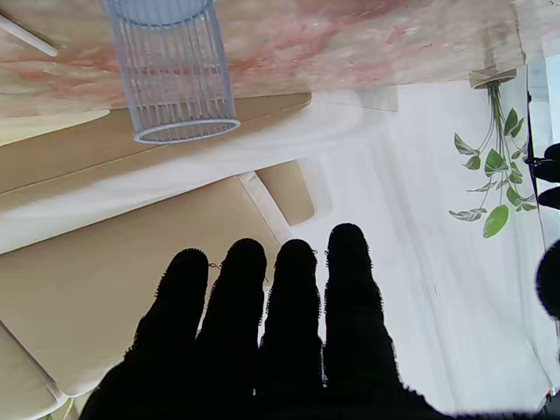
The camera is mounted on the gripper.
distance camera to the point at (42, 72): 32.6 cm.
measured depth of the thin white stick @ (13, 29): 24.1 cm.
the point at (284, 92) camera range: 60.1 cm.
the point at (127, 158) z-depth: 49.2 cm.
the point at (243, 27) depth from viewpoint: 31.7 cm.
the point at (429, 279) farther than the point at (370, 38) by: 39.3 cm.
